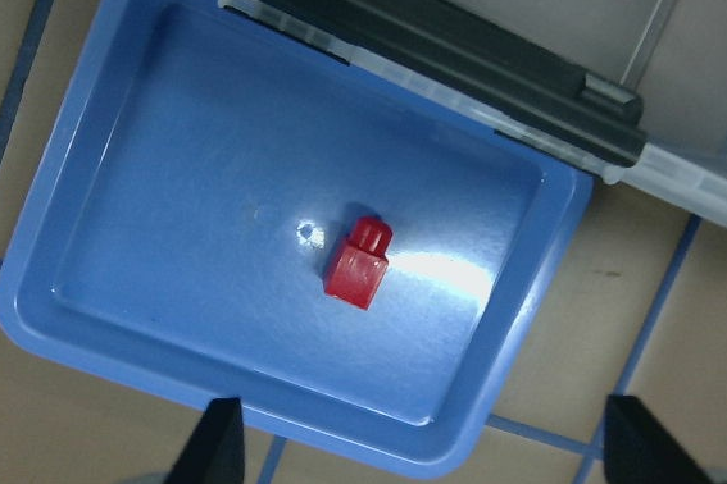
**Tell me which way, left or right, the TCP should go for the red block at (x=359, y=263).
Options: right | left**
left

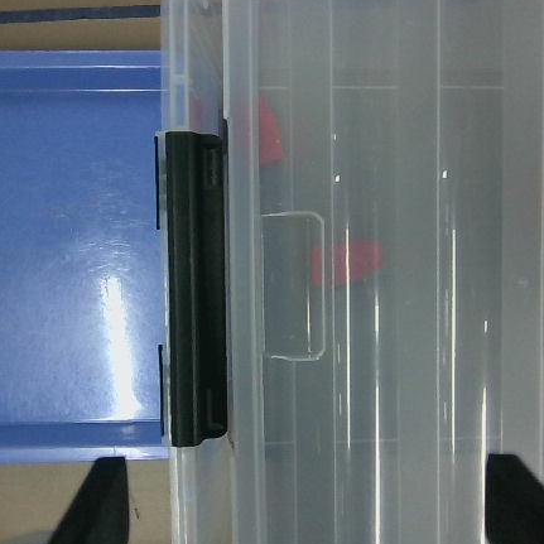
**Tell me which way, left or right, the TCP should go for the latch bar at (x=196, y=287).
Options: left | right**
left

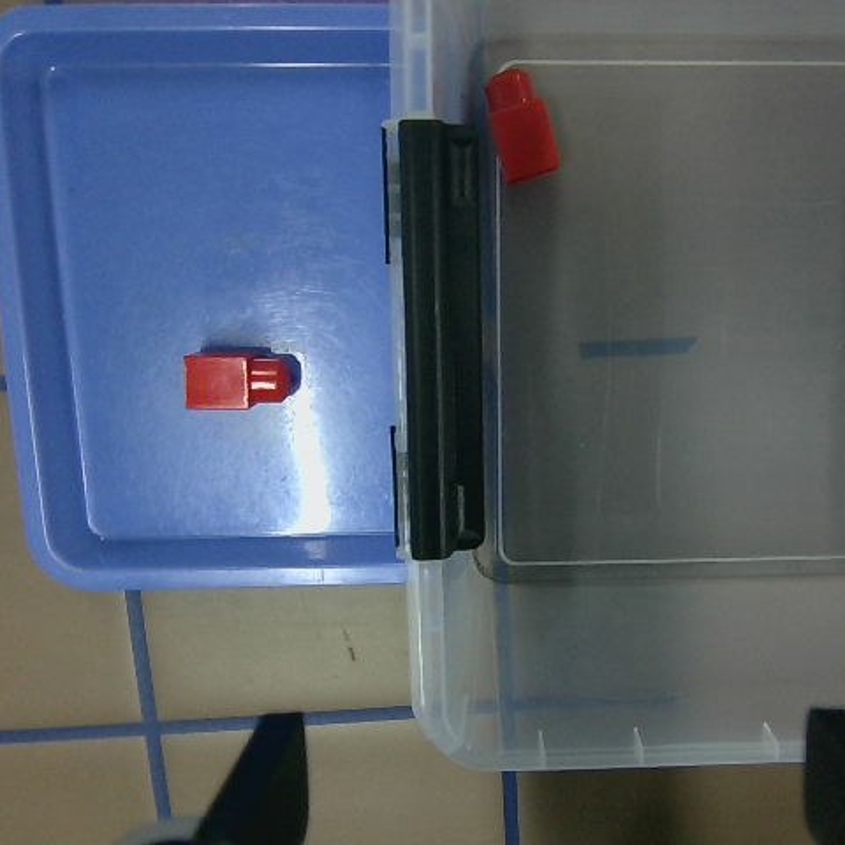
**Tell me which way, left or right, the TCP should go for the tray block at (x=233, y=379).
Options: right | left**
left

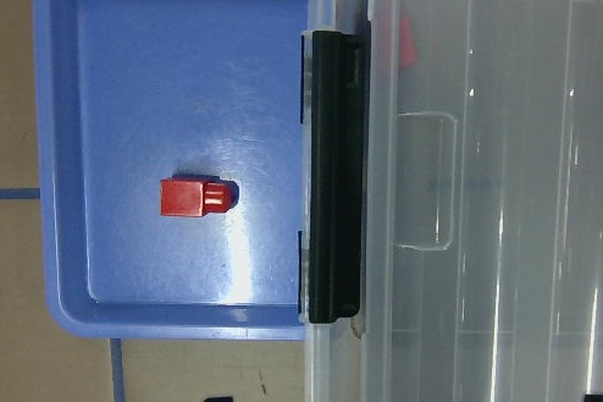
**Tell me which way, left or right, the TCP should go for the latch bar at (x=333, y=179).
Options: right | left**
left

